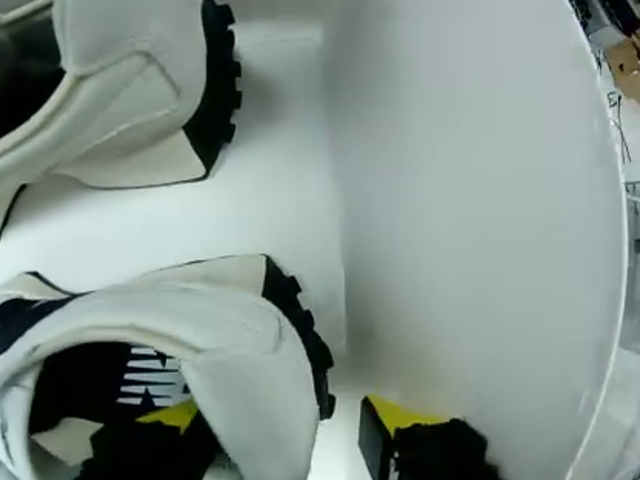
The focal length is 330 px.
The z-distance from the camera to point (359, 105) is 13 cm.
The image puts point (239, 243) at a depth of 16 cm.
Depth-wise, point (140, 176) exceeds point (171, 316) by 6 cm.
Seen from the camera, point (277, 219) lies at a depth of 16 cm.
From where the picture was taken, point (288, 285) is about 16 cm away.
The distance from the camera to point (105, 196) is 15 cm.
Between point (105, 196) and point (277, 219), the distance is 10 cm.
